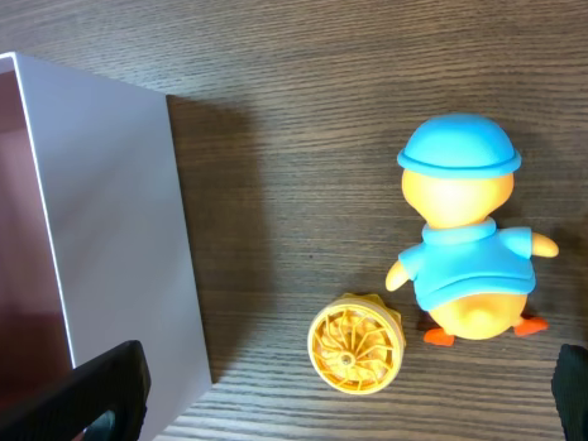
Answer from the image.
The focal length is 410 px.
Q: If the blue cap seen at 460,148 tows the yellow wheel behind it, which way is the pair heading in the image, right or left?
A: Right
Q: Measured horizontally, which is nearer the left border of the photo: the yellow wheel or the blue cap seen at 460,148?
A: The yellow wheel
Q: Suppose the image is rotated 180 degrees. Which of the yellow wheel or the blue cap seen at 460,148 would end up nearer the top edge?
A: The yellow wheel
